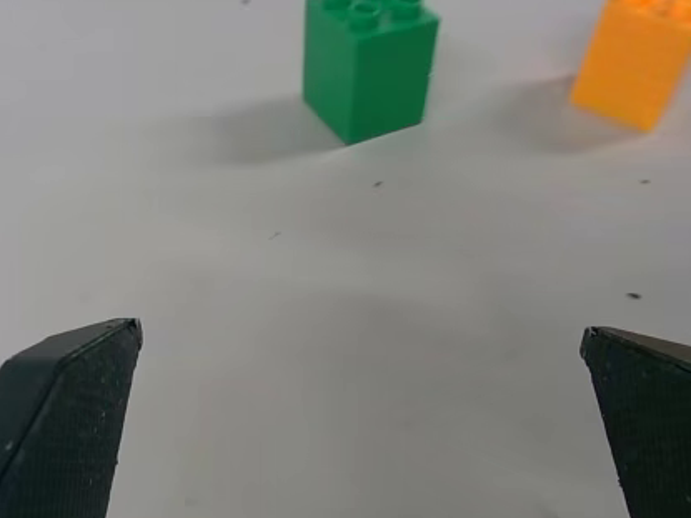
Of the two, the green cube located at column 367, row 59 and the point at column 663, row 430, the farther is the green cube located at column 367, row 59.
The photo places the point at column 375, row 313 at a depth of 0.16 metres.
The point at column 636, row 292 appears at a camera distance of 0.17 metres.
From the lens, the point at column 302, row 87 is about 0.25 metres away.
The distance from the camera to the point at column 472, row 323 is 0.16 metres.
